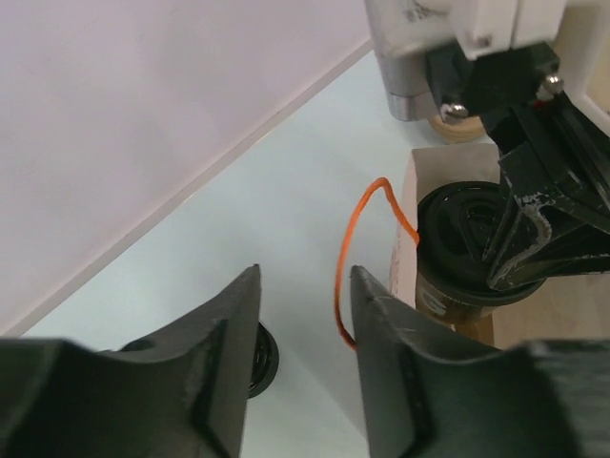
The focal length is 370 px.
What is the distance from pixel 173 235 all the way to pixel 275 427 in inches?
11.97

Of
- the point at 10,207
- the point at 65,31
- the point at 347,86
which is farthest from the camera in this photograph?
the point at 347,86

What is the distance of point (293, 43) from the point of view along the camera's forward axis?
0.560m

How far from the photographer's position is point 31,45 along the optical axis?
1.139ft

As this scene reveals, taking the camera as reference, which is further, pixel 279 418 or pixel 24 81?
pixel 279 418

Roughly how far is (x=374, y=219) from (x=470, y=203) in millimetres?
274

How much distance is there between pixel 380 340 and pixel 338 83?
2.024 ft

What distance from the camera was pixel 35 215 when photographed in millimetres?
457

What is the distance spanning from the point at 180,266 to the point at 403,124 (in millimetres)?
397

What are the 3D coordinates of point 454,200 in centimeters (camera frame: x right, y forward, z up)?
(9.6, 24.5, 2.1)

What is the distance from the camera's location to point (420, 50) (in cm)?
8.8

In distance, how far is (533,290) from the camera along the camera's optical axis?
217mm

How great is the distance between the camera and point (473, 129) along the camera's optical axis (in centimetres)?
48.1

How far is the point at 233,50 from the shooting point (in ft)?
1.633

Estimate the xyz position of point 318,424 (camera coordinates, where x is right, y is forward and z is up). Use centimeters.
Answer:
(1.2, 42.1, -21.8)

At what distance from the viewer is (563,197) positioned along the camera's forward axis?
0.118 metres

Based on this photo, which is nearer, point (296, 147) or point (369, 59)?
point (296, 147)
